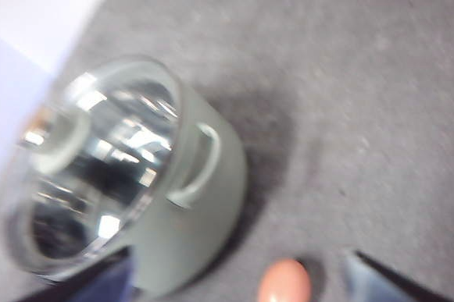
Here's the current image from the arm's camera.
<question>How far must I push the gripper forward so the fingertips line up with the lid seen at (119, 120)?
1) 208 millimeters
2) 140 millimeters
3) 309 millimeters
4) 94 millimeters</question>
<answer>3) 309 millimeters</answer>
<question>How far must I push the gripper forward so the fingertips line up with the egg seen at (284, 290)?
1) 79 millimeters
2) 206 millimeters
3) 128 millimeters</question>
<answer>3) 128 millimeters</answer>
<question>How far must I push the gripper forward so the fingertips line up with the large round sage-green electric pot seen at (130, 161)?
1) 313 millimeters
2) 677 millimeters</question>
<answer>1) 313 millimeters</answer>
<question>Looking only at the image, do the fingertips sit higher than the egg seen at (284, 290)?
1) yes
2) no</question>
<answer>1) yes</answer>
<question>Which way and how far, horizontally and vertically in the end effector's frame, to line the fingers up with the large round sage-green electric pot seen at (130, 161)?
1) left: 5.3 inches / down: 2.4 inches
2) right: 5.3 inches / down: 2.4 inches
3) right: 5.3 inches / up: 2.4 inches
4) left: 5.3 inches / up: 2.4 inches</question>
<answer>1) left: 5.3 inches / down: 2.4 inches</answer>
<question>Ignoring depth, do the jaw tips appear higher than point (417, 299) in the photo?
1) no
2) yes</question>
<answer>2) yes</answer>
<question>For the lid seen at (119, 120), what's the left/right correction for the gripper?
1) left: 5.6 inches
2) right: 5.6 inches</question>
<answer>1) left: 5.6 inches</answer>
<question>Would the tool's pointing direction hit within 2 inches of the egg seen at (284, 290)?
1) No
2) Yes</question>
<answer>1) No</answer>
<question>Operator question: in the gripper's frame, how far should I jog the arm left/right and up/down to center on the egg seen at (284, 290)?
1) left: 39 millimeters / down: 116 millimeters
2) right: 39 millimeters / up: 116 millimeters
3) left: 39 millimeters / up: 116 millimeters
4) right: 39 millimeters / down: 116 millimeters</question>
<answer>4) right: 39 millimeters / down: 116 millimeters</answer>
